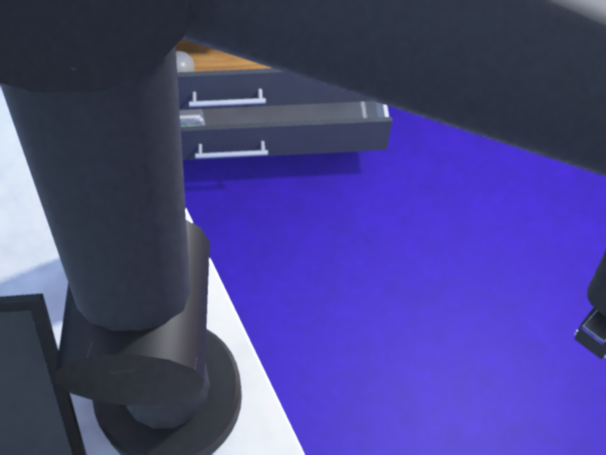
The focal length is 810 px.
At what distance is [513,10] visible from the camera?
1.053ft

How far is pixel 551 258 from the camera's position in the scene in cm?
190.8

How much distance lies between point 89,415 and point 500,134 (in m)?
0.524

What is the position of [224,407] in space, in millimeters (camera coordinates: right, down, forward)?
(-69, 159, 714)

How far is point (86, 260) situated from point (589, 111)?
269 millimetres

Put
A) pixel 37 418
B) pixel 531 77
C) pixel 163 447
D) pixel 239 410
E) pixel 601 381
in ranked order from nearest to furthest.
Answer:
pixel 531 77 < pixel 37 418 < pixel 163 447 < pixel 239 410 < pixel 601 381

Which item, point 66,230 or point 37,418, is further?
point 37,418

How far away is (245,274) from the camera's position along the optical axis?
1.873m

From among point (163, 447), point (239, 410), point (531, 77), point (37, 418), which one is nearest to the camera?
point (531, 77)

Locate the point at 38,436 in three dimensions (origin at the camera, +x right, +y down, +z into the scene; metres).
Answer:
(-0.216, 0.170, 0.659)

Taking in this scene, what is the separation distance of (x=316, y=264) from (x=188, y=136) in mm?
417

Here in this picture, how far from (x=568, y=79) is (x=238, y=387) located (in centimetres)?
47.0

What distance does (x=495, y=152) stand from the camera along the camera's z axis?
6.766ft

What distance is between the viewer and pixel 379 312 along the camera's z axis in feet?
6.000

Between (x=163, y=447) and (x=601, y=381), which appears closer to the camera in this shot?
(x=163, y=447)

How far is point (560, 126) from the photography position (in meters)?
0.354

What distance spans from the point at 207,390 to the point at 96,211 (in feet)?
1.152

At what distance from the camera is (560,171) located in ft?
6.678

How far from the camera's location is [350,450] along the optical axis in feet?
5.476

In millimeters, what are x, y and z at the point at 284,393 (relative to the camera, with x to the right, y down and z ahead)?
(-40, 356, 1728)

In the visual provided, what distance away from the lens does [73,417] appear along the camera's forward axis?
2.135 ft

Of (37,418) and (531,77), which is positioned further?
(37,418)

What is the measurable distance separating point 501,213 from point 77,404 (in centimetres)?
141.7
